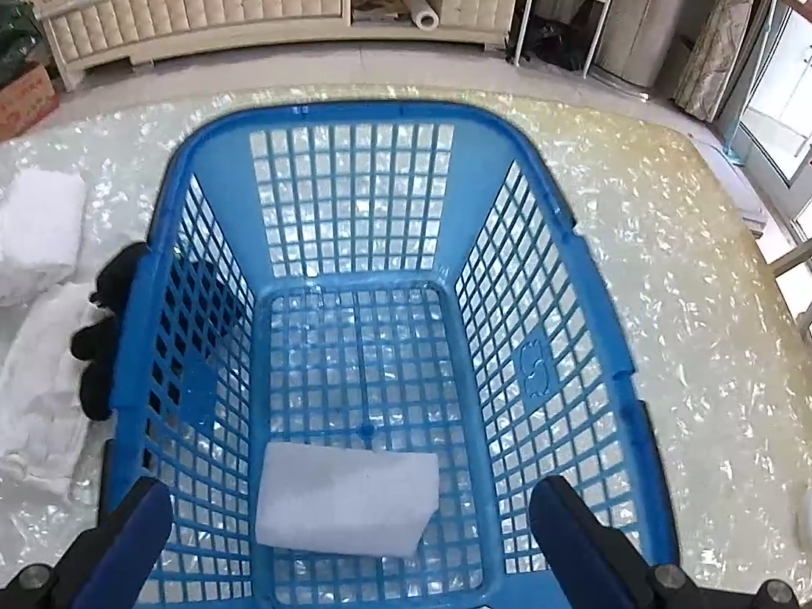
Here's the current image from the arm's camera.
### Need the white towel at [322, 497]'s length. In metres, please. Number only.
0.092

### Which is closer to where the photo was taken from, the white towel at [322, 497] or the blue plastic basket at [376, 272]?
white towel

